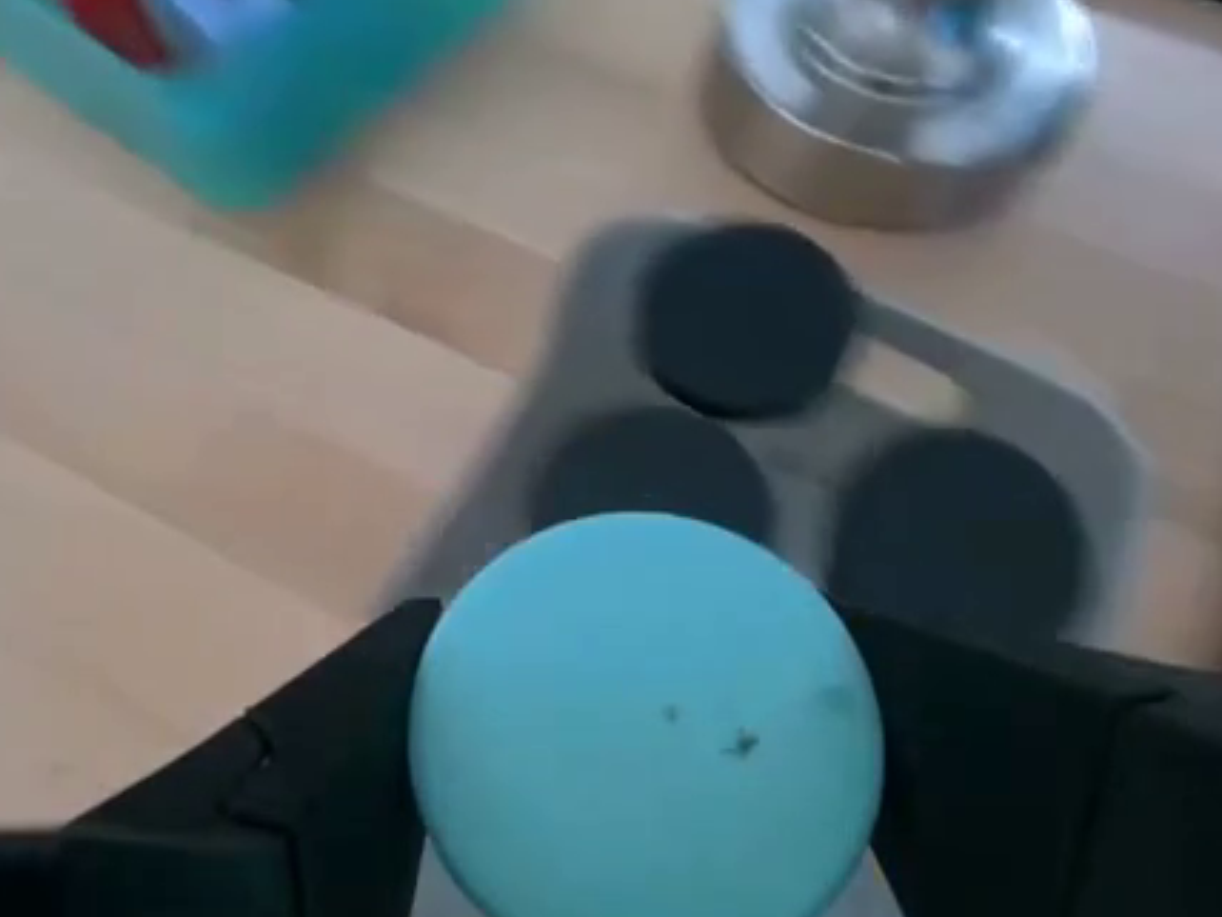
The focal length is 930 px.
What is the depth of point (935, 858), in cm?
7.8
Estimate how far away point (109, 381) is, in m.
0.301
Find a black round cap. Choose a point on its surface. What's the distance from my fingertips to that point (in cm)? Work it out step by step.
Where the fingertips would meet: pixel (640, 641), depth ≈ 10.9 cm
Black round cap: pixel (746, 289), depth ≈ 19.3 cm
Ahead = object depth - fingertip depth = 19.3 - 10.9 = 8.4 cm
Right of the fingertips ≈ 3.0 cm
Down from the fingertips ≈ -5.9 cm
Distance = √(ahead² + right² + down²) = √(8.4² + 3.0² + (-5.9)²) = 10.7 cm
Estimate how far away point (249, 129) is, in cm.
29.3
